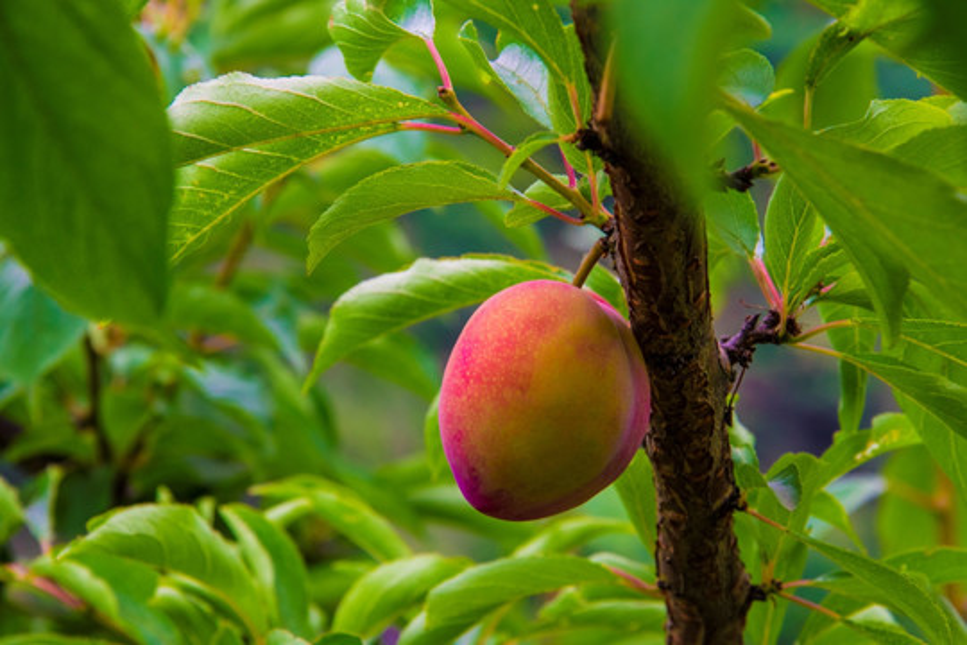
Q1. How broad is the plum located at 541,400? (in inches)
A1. 1.9 inches

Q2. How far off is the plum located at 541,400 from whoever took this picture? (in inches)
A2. 11.7 inches

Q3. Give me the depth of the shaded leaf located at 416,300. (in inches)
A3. 14.5 inches

